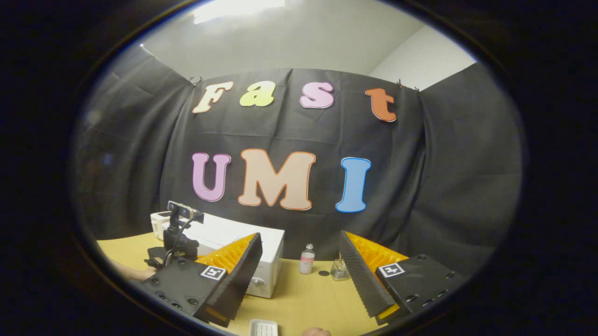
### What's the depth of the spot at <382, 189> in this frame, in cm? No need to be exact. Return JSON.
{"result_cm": 68}

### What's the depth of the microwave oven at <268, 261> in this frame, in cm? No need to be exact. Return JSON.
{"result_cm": 32}

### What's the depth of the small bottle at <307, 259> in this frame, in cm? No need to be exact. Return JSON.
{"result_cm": 55}

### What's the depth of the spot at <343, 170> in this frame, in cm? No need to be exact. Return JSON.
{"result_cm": 69}

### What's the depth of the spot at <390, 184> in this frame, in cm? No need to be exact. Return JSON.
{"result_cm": 67}

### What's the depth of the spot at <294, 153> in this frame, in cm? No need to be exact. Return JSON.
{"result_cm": 70}

